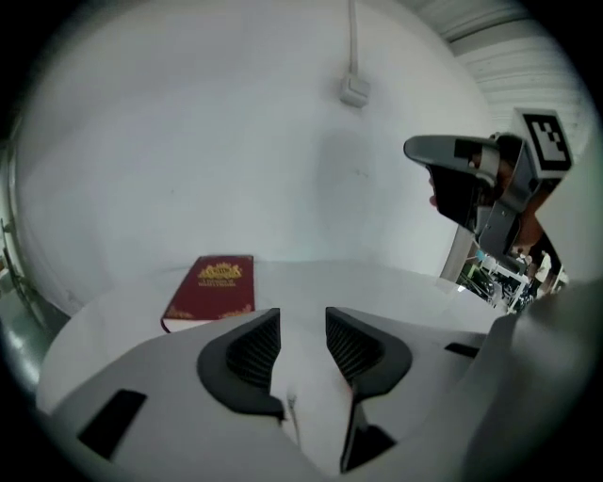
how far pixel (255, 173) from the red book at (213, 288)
~30.0 centimetres
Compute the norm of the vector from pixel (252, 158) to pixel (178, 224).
It's about 28.9 centimetres.
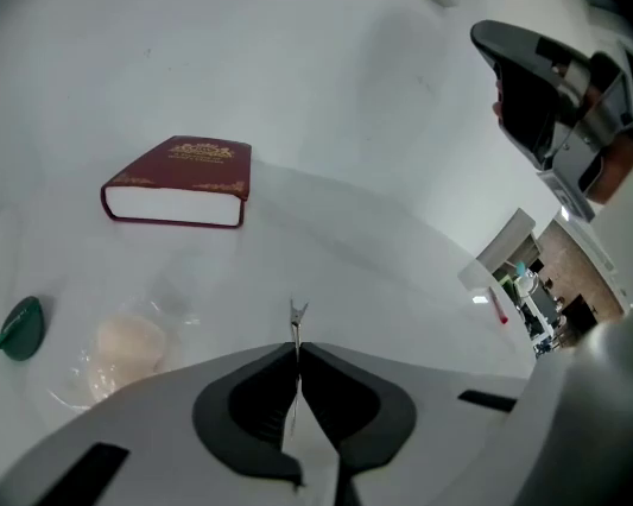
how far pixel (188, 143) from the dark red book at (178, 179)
~15.1 centimetres
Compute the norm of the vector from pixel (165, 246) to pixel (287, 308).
It's about 13.2 centimetres.
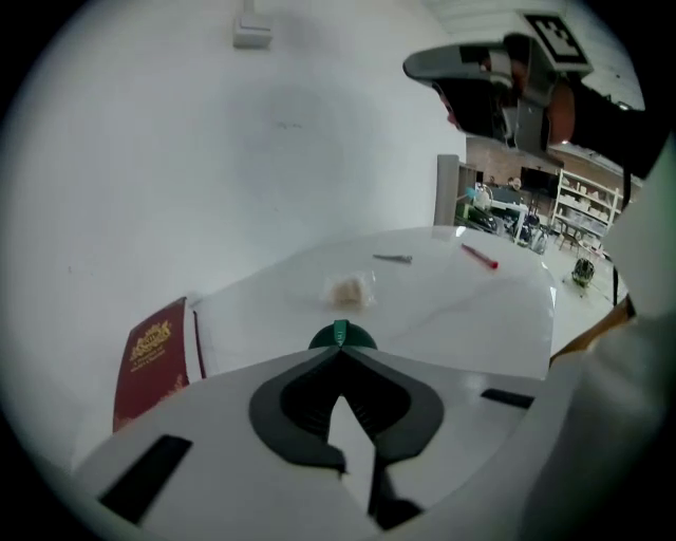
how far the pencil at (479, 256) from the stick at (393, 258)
~21.8 centimetres
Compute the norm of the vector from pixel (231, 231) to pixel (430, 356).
It's about 40.8 centimetres.
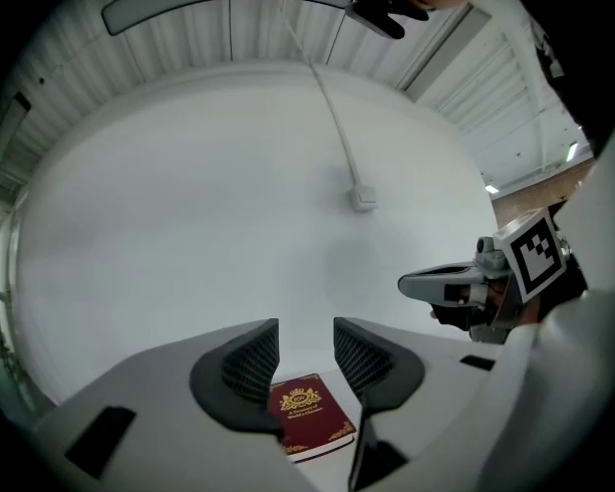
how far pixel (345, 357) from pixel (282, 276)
~35.7 centimetres
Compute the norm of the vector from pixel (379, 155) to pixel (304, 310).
It's about 73.0 centimetres.
